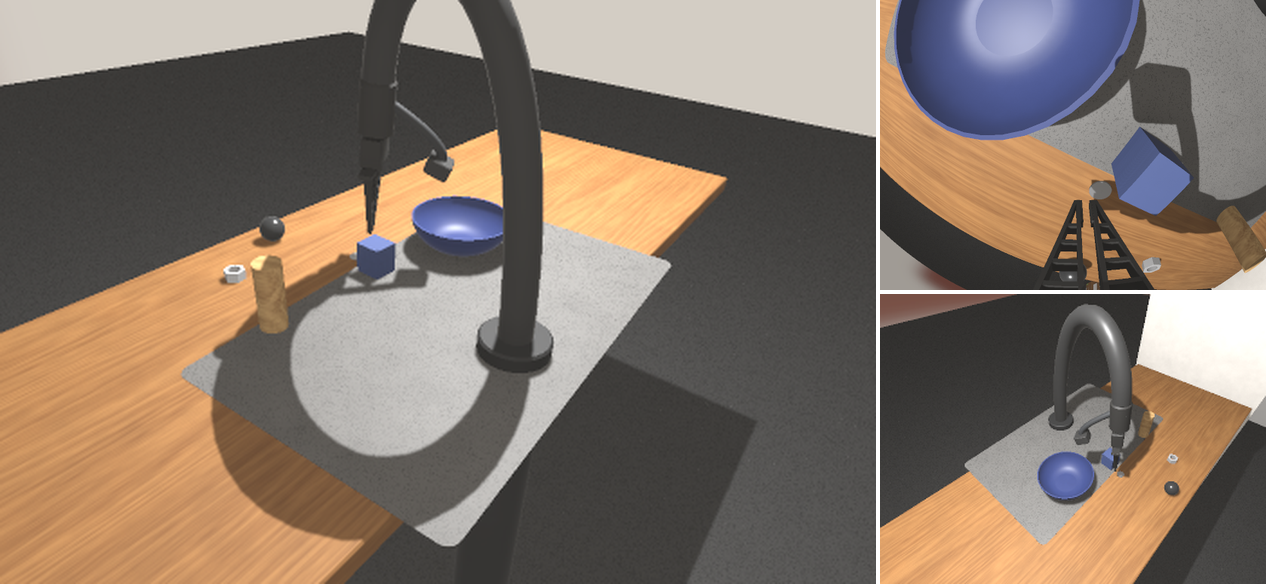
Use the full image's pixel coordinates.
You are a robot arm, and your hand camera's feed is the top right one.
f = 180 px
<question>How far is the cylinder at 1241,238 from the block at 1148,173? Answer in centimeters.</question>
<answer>17.7 centimeters</answer>
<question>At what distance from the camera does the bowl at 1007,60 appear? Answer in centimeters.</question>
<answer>11.6 centimeters</answer>
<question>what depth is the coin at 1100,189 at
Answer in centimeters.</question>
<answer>16.2 centimeters</answer>
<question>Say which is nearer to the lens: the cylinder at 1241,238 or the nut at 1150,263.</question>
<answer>The cylinder</answer>
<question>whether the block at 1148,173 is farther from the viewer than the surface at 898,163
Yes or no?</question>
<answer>No</answer>
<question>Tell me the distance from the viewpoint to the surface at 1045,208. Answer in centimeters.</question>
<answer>17.9 centimeters</answer>
